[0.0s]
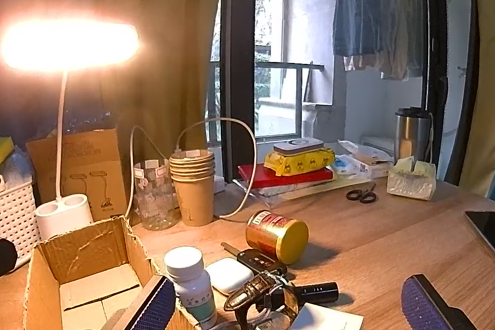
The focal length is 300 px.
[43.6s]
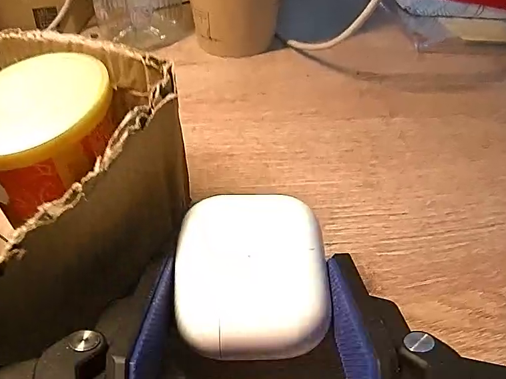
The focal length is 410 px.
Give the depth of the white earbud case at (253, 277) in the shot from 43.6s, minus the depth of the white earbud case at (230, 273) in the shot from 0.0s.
-0.208m
